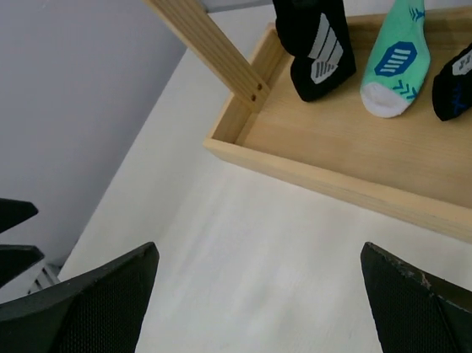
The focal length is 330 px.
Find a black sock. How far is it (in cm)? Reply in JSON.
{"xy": [311, 25], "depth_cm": 37.3}
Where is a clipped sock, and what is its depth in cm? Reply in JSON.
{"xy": [398, 62], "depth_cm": 38.3}
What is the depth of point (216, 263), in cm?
47.9
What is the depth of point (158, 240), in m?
0.573
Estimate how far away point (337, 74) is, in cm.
43.5
